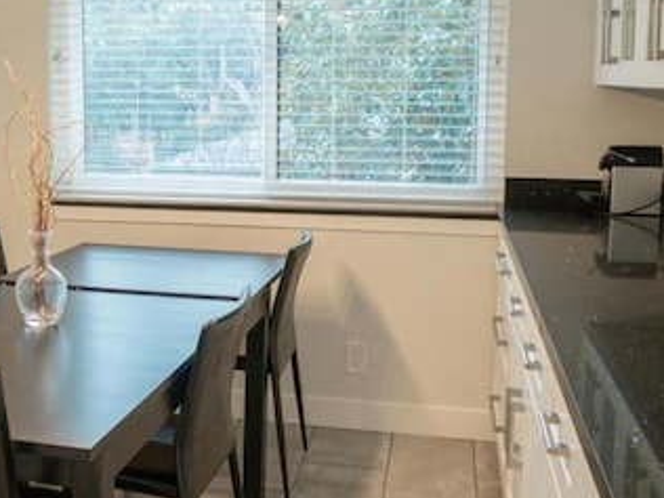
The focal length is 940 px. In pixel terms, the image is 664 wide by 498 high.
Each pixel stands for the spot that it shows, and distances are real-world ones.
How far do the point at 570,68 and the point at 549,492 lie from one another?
6.77ft

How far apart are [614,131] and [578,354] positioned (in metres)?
1.97

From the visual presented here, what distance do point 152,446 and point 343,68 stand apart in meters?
1.83

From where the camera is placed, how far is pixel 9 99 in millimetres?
3806

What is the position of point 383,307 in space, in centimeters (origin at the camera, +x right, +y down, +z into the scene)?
(19, 23, 374)

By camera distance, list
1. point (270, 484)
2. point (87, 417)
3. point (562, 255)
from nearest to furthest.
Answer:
point (87, 417) → point (562, 255) → point (270, 484)

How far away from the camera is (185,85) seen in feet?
12.5

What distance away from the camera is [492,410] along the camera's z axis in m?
3.61

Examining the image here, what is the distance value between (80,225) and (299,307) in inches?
38.3

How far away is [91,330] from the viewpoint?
7.87ft

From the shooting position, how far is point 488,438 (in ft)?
12.3

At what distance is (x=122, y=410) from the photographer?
73.2 inches

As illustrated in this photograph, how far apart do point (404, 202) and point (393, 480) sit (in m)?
1.04

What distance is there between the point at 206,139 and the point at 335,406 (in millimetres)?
1190

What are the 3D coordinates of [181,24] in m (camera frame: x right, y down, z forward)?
(-0.61, -0.92, 3.75)

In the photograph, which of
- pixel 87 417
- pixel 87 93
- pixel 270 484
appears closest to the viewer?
pixel 87 417

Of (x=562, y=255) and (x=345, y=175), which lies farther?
(x=345, y=175)

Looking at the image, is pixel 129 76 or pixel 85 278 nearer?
pixel 85 278

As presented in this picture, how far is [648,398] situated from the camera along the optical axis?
1535mm

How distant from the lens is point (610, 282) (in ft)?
7.80

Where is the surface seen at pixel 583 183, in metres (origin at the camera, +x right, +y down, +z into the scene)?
(0.91, -0.24, 3.59)

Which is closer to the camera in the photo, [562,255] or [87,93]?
[562,255]

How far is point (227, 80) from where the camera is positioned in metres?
3.77
